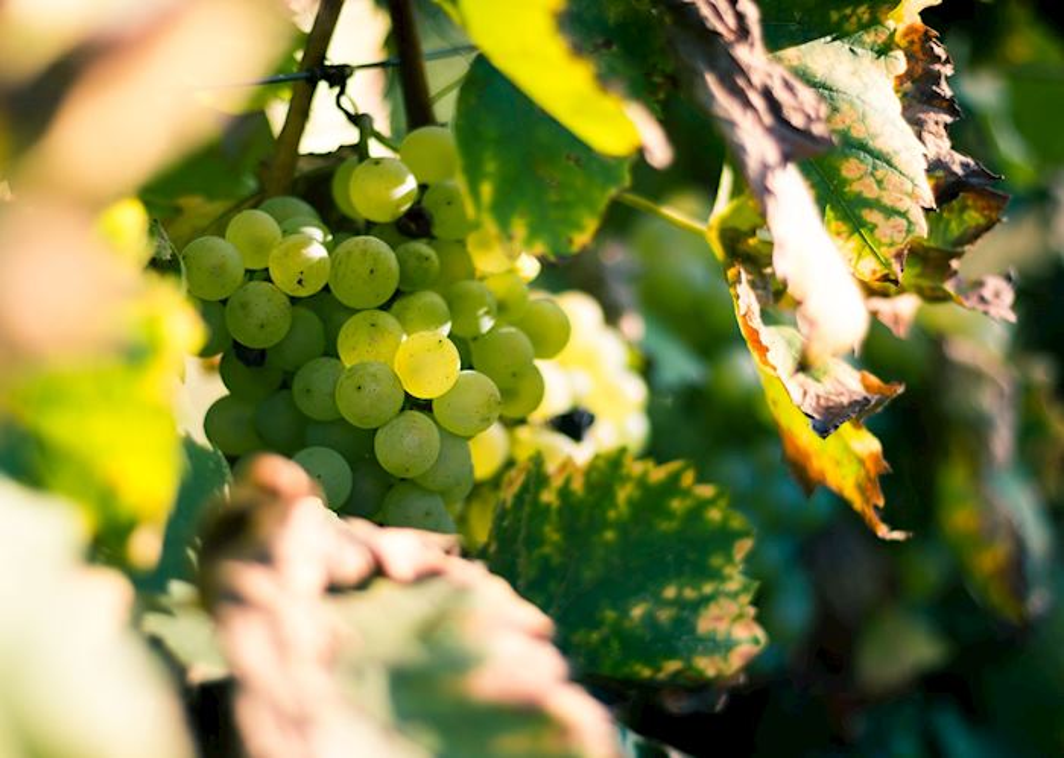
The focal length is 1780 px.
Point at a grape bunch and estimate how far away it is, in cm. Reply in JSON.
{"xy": [373, 336], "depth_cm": 37.1}
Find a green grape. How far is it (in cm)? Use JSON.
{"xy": [415, 509], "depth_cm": 37.0}
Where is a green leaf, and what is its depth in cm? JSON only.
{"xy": [631, 567], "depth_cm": 38.6}
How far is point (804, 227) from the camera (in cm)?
33.1
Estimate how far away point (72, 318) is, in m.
0.249
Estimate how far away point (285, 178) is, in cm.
39.3
